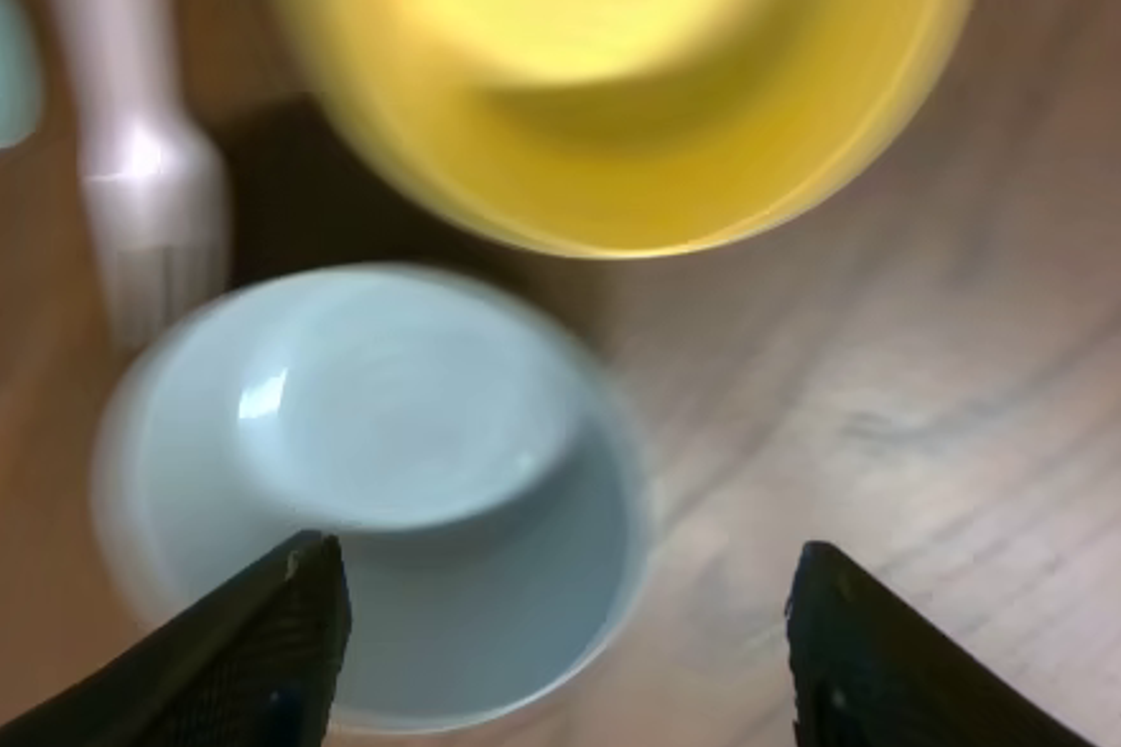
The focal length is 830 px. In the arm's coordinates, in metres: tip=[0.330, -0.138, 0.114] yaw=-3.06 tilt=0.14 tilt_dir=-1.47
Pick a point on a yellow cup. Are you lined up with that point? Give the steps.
Yellow cup: pixel (653, 164)
Spot straight below the gripper: (562, 297)
Offset right in the picture ≈ 0.022 m
Offset up in the picture ≈ 0.036 m
Picture right, in the arm's axes = (cos(yaw), sin(yaw)) = (cos(-3.06), sin(-3.06)) = (-0.997, -0.082)
Picture up, in the arm's axes = (-sin(yaw), cos(yaw)) = (0.082, -0.997)
Move = offset right · picture right + offset up · picture up = 0.022 · (-0.997, -0.082) + 0.036 · (0.082, -0.997) = (-0.019, -0.038) m
New position = tip + move = (0.330, -0.138) + (-0.019, -0.038) = (0.311, -0.176) m
Distance to move = √((-0.019)² + (-0.038)²) = 0.042 m
Lined up (within 0.02 m)? 0.042 ≥ 0.02, so no
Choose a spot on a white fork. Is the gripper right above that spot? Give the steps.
White fork: pixel (149, 161)
Spot straight below the gripper: (562, 297)
Offset right in the picture ≈ -0.102 m
Offset up in the picture ≈ 0.035 m
Picture right, in the arm's axes = (cos(yaw), sin(yaw)) = (cos(-3.06), sin(-3.06)) = (-0.997, -0.082)
Picture up, in the arm's axes = (-sin(yaw), cos(yaw)) = (0.082, -0.997)
Move = offset right · picture right + offset up · picture up = -0.102 · (-0.997, -0.082) + 0.035 · (0.082, -0.997) = (0.105, -0.027) m
New position = tip + move = (0.330, -0.138) + (0.105, -0.027) = (0.435, -0.165) m
Distance to move = √(0.105² + (-0.027)²) = 0.108 m
Lined up (within 0.02 m)? 0.108 ≥ 0.02, so no
